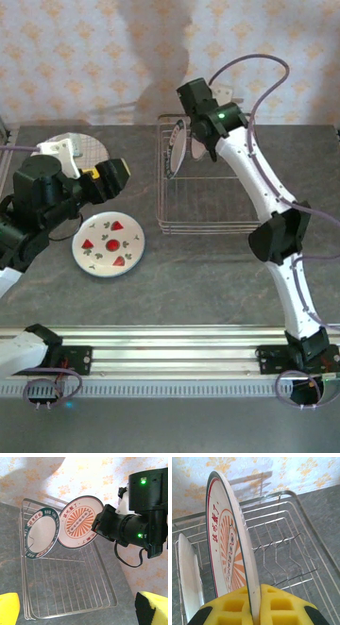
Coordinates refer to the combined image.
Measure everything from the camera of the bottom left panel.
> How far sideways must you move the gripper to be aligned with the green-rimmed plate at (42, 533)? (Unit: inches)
4.4 in to the left
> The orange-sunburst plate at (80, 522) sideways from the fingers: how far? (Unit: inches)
0.4 in to the right
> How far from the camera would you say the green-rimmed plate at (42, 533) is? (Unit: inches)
around 18.5 in
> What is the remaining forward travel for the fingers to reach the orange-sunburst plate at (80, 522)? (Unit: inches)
around 14.9 in
